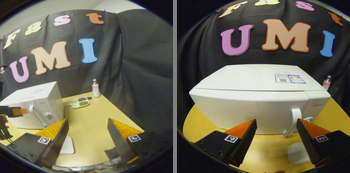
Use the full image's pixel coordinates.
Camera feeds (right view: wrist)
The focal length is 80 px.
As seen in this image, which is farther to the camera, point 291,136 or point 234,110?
point 291,136

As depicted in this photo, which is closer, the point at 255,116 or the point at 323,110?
the point at 255,116

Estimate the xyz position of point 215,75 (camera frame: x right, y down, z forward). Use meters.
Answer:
(-0.174, -0.042, 0.235)

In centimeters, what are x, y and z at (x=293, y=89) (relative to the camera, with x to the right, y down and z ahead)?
(6.3, 0.6, 15.3)

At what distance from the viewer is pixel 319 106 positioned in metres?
0.143

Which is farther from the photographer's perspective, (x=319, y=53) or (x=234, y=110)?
(x=319, y=53)

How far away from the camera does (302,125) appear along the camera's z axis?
3.99 inches

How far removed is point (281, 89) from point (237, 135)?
0.125 metres

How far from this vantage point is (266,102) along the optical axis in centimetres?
13.8

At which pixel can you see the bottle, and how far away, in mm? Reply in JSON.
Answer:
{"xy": [326, 82], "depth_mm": 390}

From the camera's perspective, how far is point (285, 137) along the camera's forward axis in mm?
236

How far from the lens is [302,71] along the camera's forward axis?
0.841 feet

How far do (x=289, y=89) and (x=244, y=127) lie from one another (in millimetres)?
122

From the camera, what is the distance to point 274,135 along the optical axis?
25.1cm

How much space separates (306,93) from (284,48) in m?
0.424

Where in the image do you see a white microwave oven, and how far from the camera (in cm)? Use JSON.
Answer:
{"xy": [257, 96], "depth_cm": 14.1}

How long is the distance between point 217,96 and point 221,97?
0.013m

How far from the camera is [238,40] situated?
462 millimetres

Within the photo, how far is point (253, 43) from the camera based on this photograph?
0.458 metres
